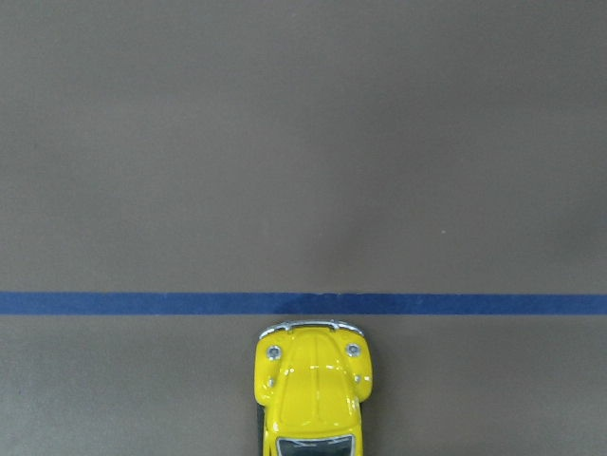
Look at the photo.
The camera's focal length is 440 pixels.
Is the distance from the camera to point (212, 420) greater than the distance to point (424, 55)? Yes
How far does point (198, 212) lie from the point of view of this shot? 17.8 centimetres
Quick one: depth of point (536, 399)? 21.3 centimetres
is the camera less than 9 centimetres away from point (169, 291) No
What depth does the camera see point (269, 179) at? 17.7 centimetres
Depth estimate for point (313, 404), please. 17.0 centimetres
